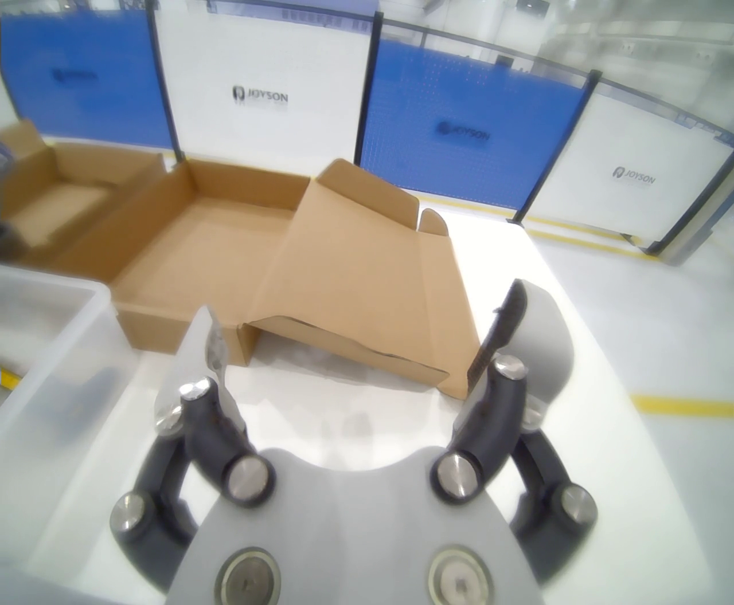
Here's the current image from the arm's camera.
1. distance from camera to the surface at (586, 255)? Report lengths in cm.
237.2 cm.
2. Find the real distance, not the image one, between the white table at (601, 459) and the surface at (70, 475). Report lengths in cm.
48.5 cm.
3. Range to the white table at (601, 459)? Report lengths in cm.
26.5 cm.
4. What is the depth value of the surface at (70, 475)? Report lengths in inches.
7.7 in.
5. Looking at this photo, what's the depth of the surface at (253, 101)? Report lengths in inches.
78.7 in.
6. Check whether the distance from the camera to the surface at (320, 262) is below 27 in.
Yes.
